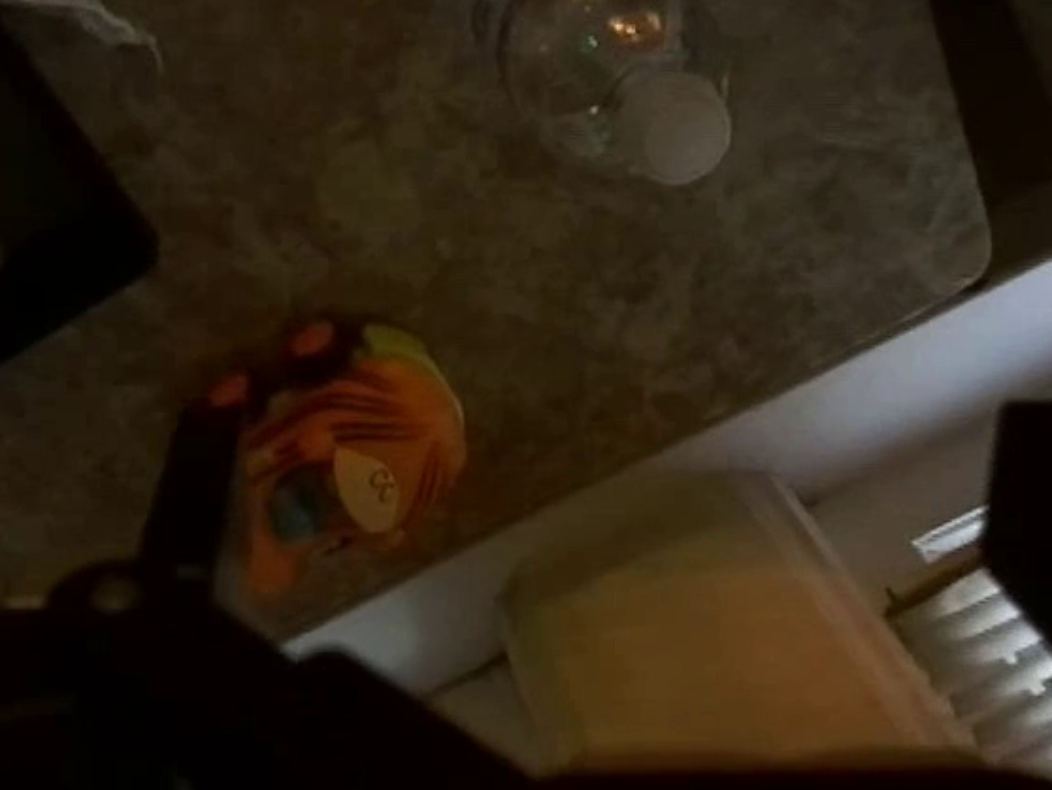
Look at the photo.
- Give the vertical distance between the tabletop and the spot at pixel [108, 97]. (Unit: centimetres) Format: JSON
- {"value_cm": 0.0}
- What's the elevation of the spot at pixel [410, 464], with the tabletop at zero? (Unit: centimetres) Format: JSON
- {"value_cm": 5.9}
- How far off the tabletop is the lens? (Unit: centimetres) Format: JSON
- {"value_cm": 50.6}
